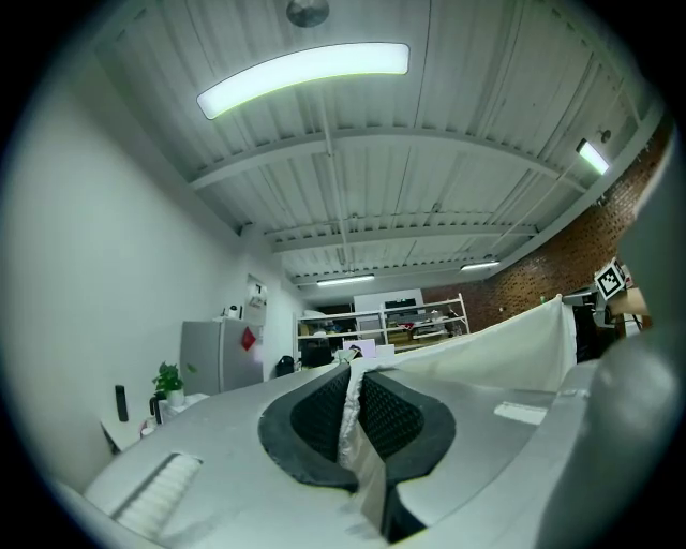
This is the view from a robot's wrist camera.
Q: What distance separates the spot at (325, 281) from the camera?
A: 3.2 m
Q: What depth does the camera see the spot at (211, 374) at?
A: 0.8 m
Q: In this picture, how far from the camera is the spot at (304, 287)?
A: 4.1 m
Q: Which has the larger distance to the camera, the spot at (375, 212) or the spot at (253, 175)?
A: The spot at (375, 212)
